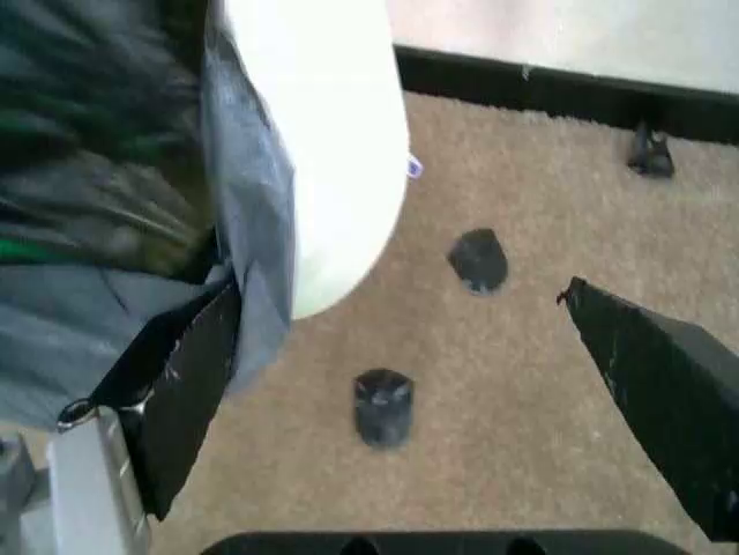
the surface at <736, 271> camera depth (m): 0.395
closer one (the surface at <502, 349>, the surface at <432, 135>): surface at <502, 349>
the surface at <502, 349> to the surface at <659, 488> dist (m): 0.158
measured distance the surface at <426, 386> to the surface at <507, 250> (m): 0.155
